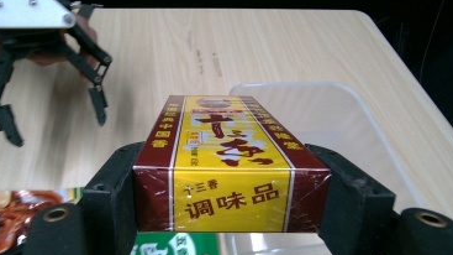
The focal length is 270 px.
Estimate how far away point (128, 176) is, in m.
0.08
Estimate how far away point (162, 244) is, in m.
0.25
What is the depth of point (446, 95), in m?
1.12
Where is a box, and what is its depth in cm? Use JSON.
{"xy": [231, 177], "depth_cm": 7.8}
